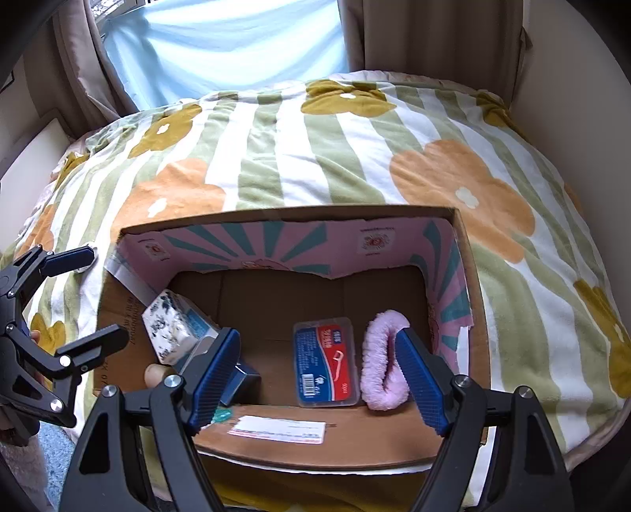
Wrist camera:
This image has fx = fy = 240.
How far does the camera sit from point <340, 146>?
(A) 121 mm
(B) 397 mm
(C) 720 mm
(D) 219 mm
B
Which has the lower depth value, point <441, 203> or point <482, 143>?
(A) point <441, 203>
(B) point <482, 143>
A
From where the camera stands, is point <251, 175> or point <516, 255> closer?
(A) point <516, 255>
(B) point <251, 175>
A
Which of point <426, 127> and point <336, 427> is at the greater distance from the camera?
(A) point <426, 127>
(B) point <336, 427>
A
